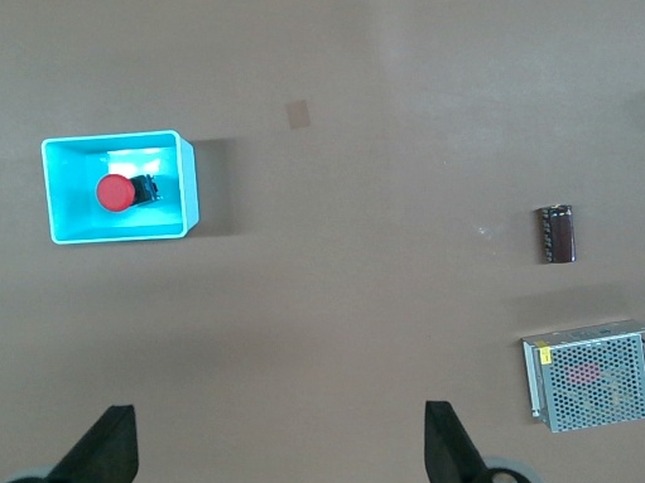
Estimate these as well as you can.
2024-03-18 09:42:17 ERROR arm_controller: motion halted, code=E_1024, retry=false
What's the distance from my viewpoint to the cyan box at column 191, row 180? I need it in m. 0.536
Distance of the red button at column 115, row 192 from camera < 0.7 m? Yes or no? Yes
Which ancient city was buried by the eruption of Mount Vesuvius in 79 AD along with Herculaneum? Pompeii
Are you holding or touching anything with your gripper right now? No, my gripper is open and isn't holding or touching anything.
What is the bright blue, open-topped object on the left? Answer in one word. Bin
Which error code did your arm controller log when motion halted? E_1024
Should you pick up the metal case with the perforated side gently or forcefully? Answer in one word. Gently
